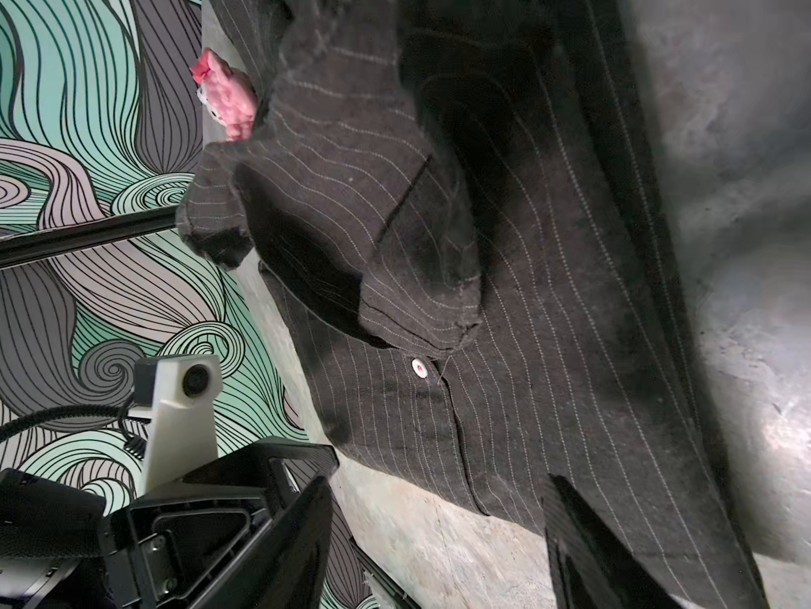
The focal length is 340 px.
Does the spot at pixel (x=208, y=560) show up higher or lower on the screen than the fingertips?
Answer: lower
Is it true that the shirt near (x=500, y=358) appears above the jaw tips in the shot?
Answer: yes
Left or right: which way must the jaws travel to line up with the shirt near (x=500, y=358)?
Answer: right
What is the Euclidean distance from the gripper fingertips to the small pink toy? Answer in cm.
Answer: 29.7 centimetres
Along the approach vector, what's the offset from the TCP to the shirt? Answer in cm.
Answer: 5.6 centimetres
